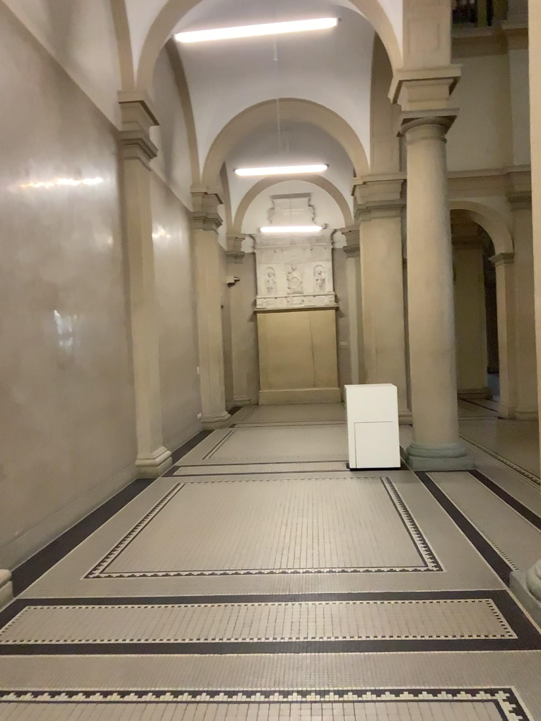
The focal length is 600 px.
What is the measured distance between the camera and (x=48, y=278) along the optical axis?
4945 mm

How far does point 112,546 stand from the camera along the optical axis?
4.58m

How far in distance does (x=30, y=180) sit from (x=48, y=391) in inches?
66.7

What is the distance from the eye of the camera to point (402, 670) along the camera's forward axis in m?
2.73

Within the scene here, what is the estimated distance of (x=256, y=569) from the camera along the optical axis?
13.3 feet

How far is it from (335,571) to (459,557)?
853 mm

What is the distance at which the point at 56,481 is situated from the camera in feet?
16.0

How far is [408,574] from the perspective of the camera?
12.5 feet

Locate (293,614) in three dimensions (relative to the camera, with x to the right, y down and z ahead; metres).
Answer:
(0.12, 1.42, 3.35)

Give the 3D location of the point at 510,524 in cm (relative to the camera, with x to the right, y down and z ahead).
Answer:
(183, 127, 462)

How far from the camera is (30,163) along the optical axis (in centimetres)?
478

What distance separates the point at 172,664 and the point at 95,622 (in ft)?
2.34

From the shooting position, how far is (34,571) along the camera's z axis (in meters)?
4.13

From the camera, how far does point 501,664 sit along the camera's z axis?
2750 mm

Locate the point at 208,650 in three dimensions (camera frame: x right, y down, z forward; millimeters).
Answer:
(-314, 1454, 2990)
